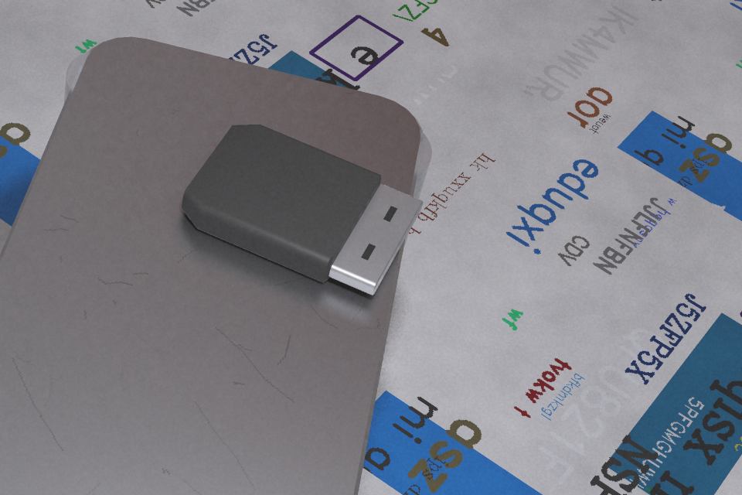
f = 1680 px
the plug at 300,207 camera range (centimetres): 41.0
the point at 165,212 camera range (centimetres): 41.3
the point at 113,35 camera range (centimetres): 70.7
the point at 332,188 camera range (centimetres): 41.7
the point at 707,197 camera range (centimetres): 70.8
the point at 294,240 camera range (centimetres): 40.2
